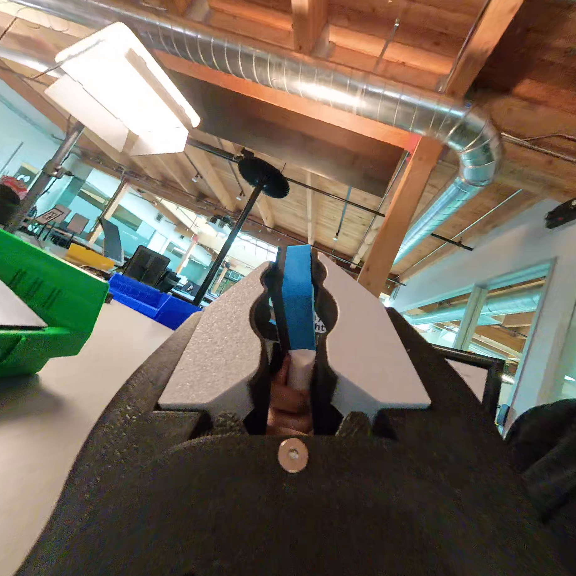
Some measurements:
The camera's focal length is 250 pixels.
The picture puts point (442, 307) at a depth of 390.4 cm.
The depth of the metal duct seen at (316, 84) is 176.5 cm.
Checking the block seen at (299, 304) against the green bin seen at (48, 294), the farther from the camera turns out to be the green bin.
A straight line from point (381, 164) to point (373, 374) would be 256.6 cm long.
